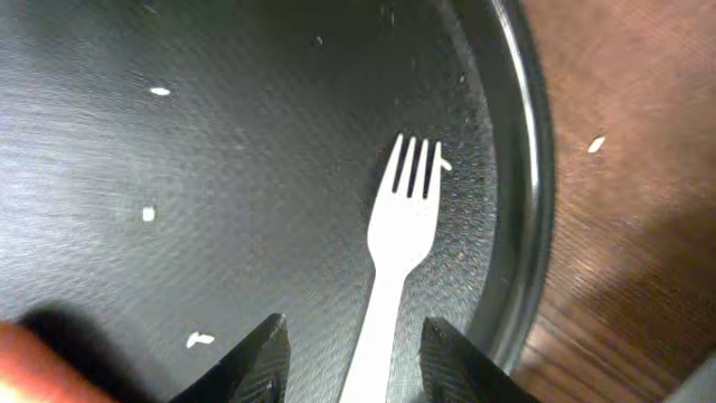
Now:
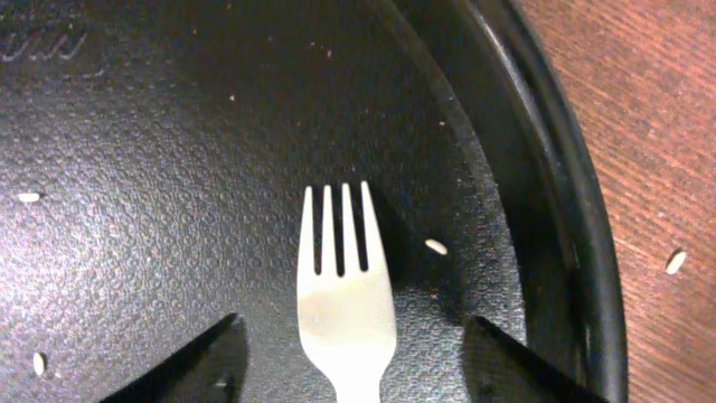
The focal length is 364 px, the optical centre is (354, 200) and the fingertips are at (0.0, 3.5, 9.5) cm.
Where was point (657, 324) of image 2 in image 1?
[580, 189]
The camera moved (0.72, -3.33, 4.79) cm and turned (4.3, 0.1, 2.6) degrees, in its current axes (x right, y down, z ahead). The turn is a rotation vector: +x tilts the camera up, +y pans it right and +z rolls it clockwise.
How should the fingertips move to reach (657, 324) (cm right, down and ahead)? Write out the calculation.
Same point in image 1: (580, 189)
Lens distortion: small
With the camera's turn undone = (580, 189) rotated by (-4.3, -0.1, -2.6) degrees = (579, 206)
Parallax in y = 206 - 324 = -118 px
Pixels from centre = 206 - 200 = 6 px
Depth = (focal length × move down - pixels from centre × move ahead) / parallax = (364 × (-3.33) - 6 × 4.79) / (-118) = (-1212.12 - 28.74) / (-118) = -1240.86 / (-118) = 10.5 cm
Right of the camera = (x - centre x) × depth / focal length = (657 - 354) × 10.5 / 364 = 8.7 cm
Down from the camera = (y - centre y) × depth / focal length = (324 - 200) × 10.5 / 364 = 3.6 cm
From the fingertips = (right, down, depth) - fingertips = (8.7, 3.6, 10.5) - (0.0, 3.5, 9.5) = (8.7, 0.1, 1.0) cm
Is that point where the fingertips would close? no
